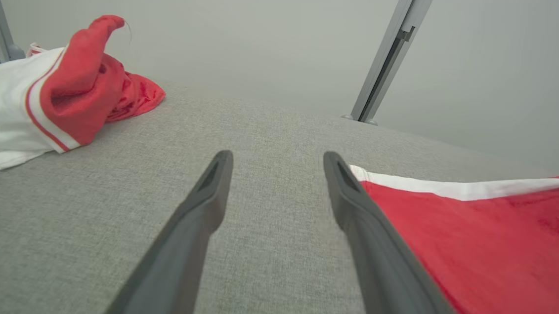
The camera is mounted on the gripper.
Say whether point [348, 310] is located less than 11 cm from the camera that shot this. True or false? false
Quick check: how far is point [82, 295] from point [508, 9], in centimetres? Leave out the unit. 84.0
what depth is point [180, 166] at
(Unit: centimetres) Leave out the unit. 22.5
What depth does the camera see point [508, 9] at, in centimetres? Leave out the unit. 49.2
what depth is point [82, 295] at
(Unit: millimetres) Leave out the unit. 138
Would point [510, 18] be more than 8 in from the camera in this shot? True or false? true
